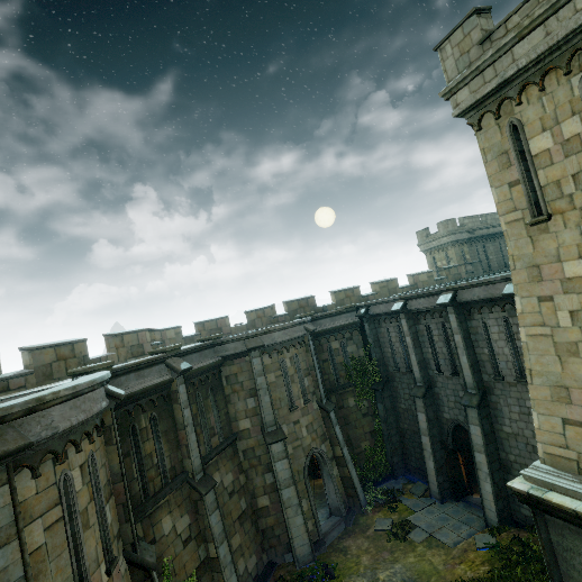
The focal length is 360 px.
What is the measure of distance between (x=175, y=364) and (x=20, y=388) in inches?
207

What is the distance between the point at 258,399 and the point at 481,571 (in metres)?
10.3

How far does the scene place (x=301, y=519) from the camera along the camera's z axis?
16.3 metres

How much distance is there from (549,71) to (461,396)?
13742 millimetres

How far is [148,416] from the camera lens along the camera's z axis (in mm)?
12547

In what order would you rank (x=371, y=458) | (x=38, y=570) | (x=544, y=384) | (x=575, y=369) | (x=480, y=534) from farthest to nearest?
(x=371, y=458) > (x=480, y=534) > (x=544, y=384) > (x=575, y=369) > (x=38, y=570)

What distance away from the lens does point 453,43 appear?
31.5 ft

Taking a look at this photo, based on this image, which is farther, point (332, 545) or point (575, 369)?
point (332, 545)

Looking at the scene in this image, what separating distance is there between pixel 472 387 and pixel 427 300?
14.2 feet

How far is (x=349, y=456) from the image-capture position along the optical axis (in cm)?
1989

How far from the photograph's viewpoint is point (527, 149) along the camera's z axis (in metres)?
8.71

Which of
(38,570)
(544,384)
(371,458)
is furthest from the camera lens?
(371,458)

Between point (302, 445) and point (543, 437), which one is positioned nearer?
point (543, 437)

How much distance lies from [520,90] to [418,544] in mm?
17247

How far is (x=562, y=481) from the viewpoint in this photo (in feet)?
29.0

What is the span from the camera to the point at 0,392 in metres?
11.9

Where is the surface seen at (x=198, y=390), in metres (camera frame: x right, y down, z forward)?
(-4.03, 4.27, 15.33)

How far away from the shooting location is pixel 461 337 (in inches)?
640

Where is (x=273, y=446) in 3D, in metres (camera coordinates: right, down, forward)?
(-0.85, 7.19, 16.68)

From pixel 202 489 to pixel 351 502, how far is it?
9.56m

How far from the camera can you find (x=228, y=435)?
54.4ft

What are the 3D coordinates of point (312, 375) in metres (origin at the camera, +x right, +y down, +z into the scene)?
(1.14, 4.65, 19.84)

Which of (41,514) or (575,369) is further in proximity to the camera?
(575,369)
